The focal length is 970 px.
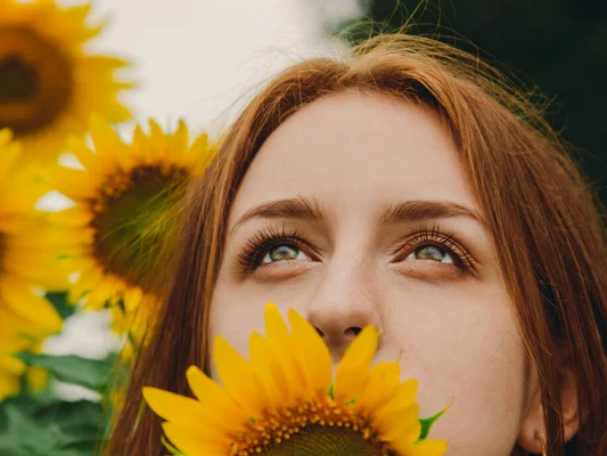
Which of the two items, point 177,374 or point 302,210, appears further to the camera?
point 177,374

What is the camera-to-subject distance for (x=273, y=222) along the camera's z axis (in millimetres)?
1810

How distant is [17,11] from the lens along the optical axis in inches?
111

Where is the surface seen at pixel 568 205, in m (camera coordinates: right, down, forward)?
(0.58, -0.05, 2.12)

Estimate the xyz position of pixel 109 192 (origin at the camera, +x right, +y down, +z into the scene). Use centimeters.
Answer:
(-46, -9, 233)

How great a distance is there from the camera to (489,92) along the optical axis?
7.69 feet

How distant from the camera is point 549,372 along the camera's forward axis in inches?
69.5

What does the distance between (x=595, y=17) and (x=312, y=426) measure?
6638 mm

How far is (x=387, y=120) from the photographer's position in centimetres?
188

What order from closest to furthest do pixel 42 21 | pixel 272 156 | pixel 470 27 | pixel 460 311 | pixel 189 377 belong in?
pixel 189 377 < pixel 460 311 < pixel 272 156 < pixel 42 21 < pixel 470 27

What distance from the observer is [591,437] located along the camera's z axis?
1931mm

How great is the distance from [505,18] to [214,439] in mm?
6416

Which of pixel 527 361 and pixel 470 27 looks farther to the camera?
pixel 470 27

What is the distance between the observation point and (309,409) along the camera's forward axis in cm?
120

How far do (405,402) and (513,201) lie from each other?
0.84 metres

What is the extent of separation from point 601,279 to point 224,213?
817 mm

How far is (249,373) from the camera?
3.87 ft

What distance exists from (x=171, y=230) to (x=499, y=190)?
87cm

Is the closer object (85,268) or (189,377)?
(189,377)

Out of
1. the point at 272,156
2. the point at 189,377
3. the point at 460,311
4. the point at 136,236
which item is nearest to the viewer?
the point at 189,377

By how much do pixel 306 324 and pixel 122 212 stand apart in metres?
1.28

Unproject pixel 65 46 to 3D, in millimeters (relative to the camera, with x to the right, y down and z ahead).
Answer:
(-707, -539, 2896)

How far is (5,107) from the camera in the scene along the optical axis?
9.21 ft
